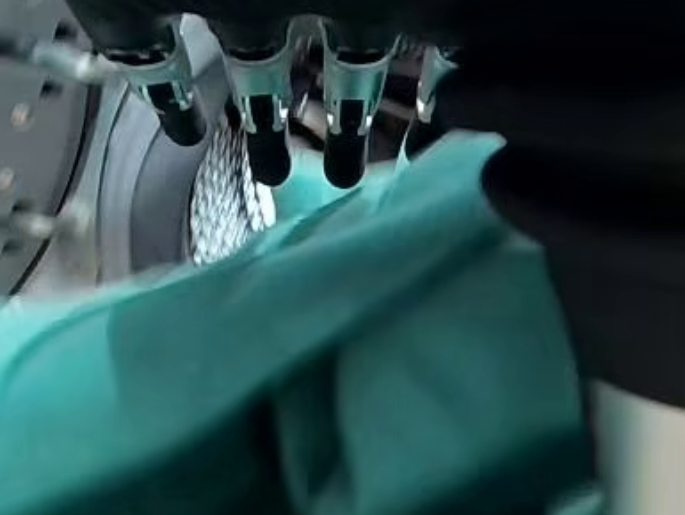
Operator: What is the direct line distance between the point at [68, 100] and the point at [15, 191]?
a. 254 mm
b. 53 mm
c. 116 mm
Robot: b
Operator: Which sits closer to the camera, the point at [68, 100] or the point at [475, 154], in this frame?
a. the point at [475, 154]
b. the point at [68, 100]
Robot: a
Operator: Tell me the distance from the camera to the point at [652, 505].
a. 163 mm
b. 79 mm
Robot: b
Operator: Need depth of the point at [15, 191] from the camera.
a. 268 mm
b. 521 mm
Robot: a
